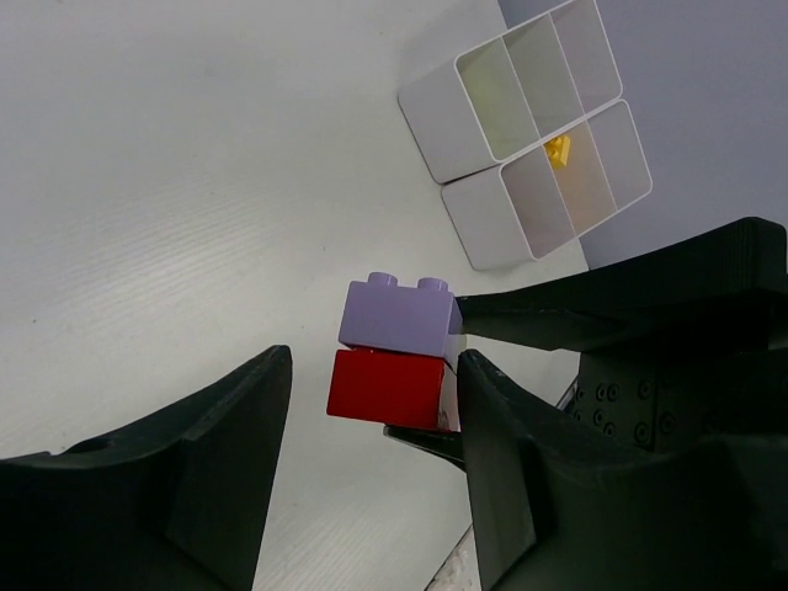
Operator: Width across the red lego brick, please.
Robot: Around 0.019 m, I'd say.
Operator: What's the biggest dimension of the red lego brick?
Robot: It's about 0.030 m long.
